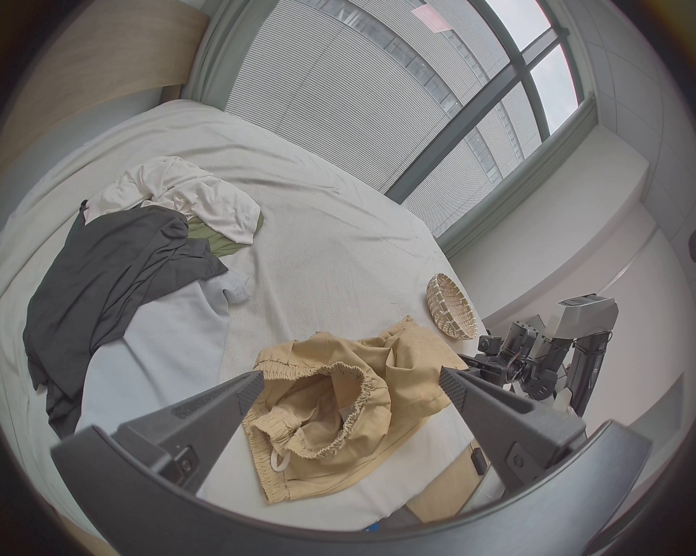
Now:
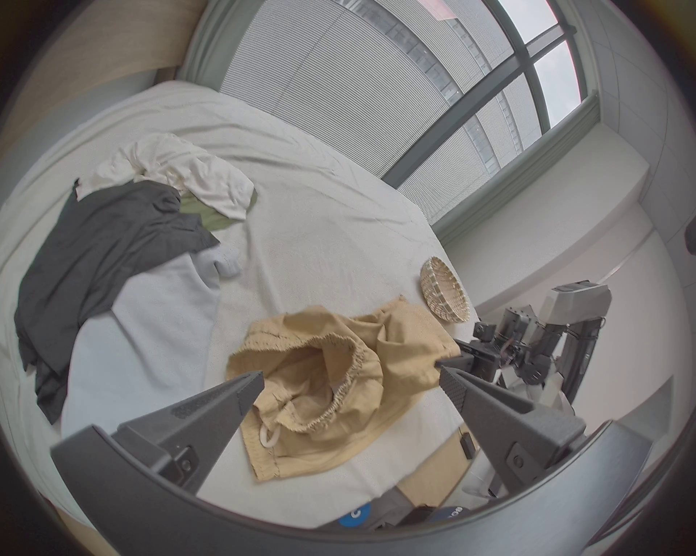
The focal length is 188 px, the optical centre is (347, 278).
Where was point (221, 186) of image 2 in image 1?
[228, 211]
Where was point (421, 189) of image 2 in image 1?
[424, 203]
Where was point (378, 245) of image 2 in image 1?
[384, 263]
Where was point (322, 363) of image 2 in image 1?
[331, 388]
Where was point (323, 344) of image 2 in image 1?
[331, 372]
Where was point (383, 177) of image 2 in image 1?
[386, 192]
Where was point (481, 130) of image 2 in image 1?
[481, 140]
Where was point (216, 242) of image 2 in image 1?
[225, 269]
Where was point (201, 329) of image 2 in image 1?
[211, 357]
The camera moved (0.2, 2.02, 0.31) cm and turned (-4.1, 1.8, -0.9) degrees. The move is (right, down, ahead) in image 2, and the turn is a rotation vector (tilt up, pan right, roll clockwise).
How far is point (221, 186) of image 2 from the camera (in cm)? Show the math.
Same point in image 1: (228, 211)
Lens distortion: too large to triangulate
Depth ≈ 30.4 cm
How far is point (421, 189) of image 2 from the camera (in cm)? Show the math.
Same point in image 1: (424, 203)
Lens distortion: too large to triangulate
Depth ≈ 147.6 cm
